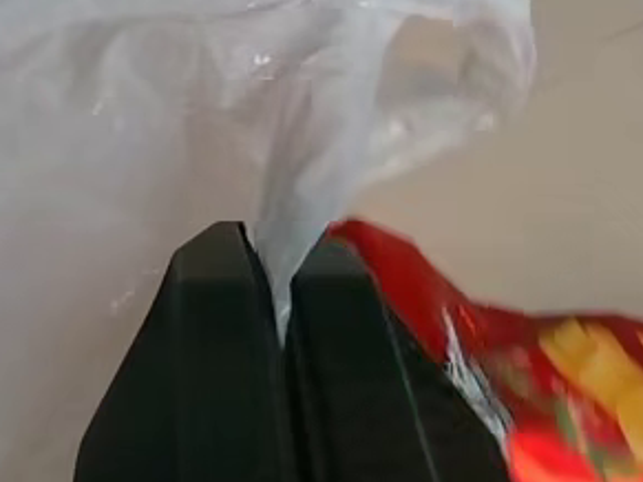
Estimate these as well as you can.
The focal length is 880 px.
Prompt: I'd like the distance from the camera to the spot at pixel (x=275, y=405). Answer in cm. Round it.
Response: 6 centimeters

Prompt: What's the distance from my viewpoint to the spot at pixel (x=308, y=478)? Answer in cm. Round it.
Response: 6 centimeters

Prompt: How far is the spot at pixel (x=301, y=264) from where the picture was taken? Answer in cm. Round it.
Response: 8 centimeters

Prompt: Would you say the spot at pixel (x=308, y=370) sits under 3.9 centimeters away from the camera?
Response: nope

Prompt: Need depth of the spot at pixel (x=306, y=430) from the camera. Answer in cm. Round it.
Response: 6 centimeters

